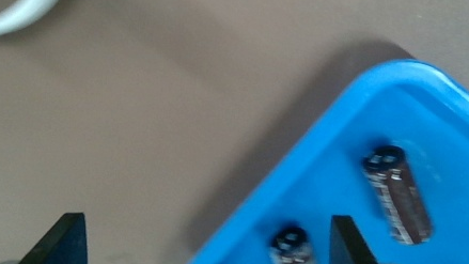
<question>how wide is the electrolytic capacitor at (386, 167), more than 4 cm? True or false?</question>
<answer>False</answer>
